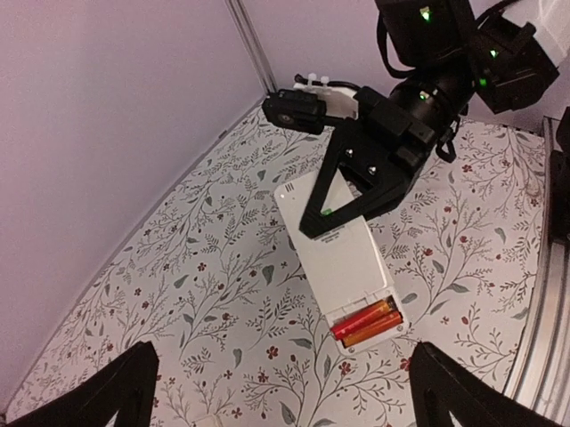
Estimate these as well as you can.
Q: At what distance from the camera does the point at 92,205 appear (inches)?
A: 21.9 inches
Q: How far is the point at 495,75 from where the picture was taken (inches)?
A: 7.2 inches
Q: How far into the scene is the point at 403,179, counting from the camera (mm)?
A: 193 millimeters
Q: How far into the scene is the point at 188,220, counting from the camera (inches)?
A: 23.1 inches
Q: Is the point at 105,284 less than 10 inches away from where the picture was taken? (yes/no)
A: no
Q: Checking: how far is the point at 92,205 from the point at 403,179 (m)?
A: 0.605 meters
